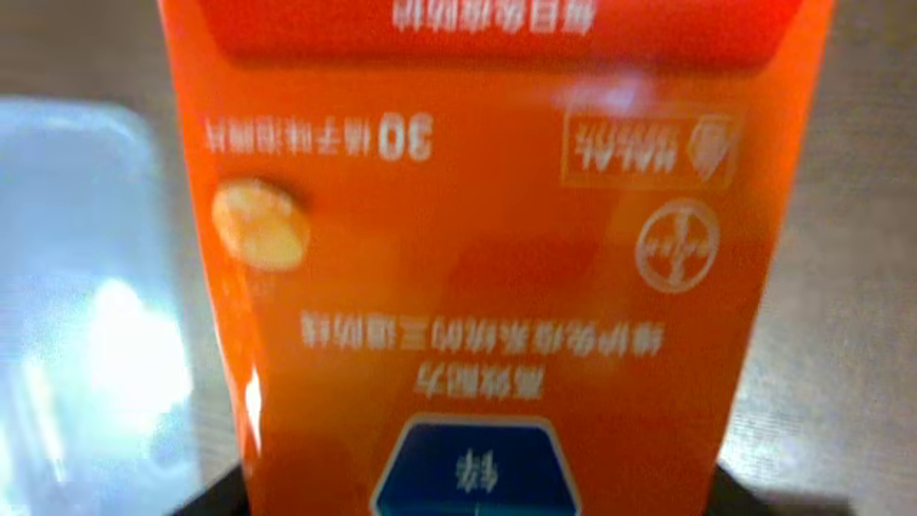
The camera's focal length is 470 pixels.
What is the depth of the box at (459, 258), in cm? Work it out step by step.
Real size ≈ 6.1 cm
Endpoints: (204, 258), (770, 258)
Size in the image = 770 - 204 = 566 px
Depth = focal length × real size / size in the image = 470 × 6.1 / 566 = 5.1 cm
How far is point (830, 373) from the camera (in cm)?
18.7
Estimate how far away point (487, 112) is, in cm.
4.6
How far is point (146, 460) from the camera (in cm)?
29.0
